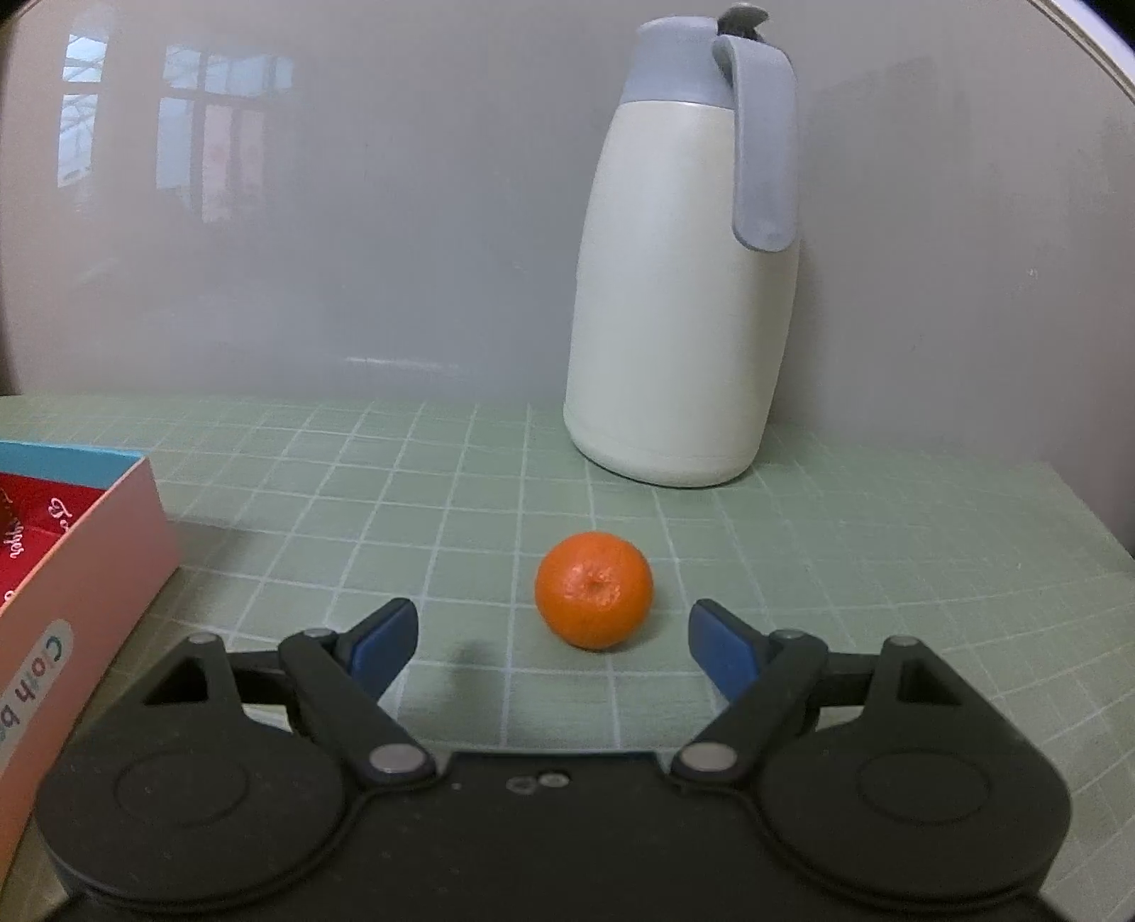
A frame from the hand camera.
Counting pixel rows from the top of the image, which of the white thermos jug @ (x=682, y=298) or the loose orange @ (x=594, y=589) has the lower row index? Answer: The white thermos jug
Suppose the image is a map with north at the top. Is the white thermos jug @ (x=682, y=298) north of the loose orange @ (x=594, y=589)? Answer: Yes
